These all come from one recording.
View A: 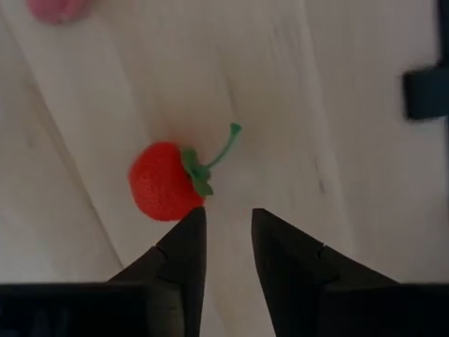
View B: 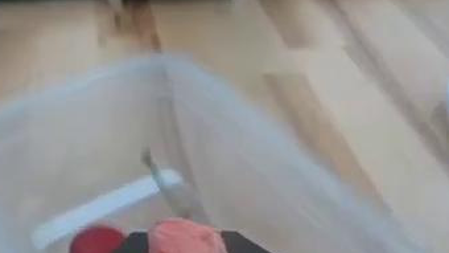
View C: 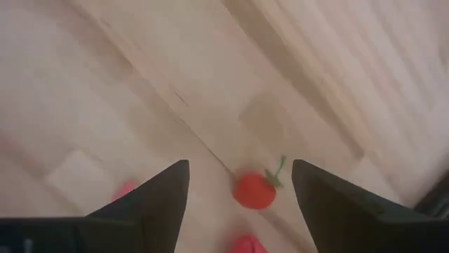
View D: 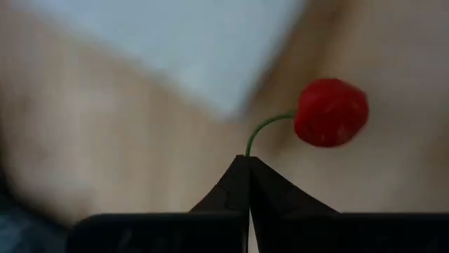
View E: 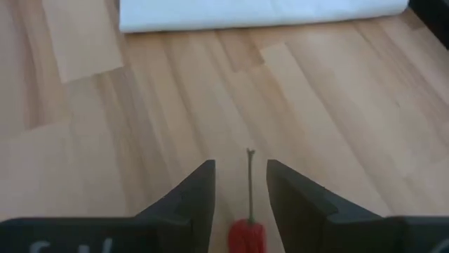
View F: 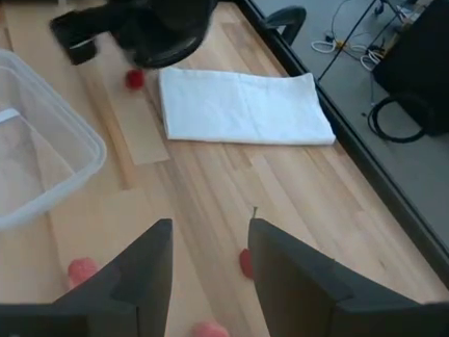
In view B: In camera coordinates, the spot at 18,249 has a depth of 18.2cm.
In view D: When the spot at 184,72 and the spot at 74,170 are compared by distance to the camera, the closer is the spot at 184,72.
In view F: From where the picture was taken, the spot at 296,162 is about 43.9cm away.
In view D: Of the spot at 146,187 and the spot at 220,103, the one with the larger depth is the spot at 146,187.
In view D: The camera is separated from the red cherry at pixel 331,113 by 8.6cm.
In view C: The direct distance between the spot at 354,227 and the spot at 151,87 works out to 20.3cm.
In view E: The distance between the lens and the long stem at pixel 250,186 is 13.4cm.
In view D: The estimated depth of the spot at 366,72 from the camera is 8.5cm.
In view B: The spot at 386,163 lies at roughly 25.4cm from the camera.
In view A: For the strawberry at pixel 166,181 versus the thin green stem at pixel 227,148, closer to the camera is the strawberry.
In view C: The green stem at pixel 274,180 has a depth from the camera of 26.1cm.
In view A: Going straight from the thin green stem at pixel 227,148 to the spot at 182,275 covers 11.7cm.
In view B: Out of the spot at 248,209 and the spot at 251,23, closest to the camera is the spot at 248,209.
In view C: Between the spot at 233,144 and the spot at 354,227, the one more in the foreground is the spot at 354,227.
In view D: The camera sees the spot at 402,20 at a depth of 7.5cm.
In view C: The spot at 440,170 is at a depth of 31.3cm.
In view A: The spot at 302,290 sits 6.7cm from the camera.
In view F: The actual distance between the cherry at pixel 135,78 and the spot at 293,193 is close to 23.8cm.
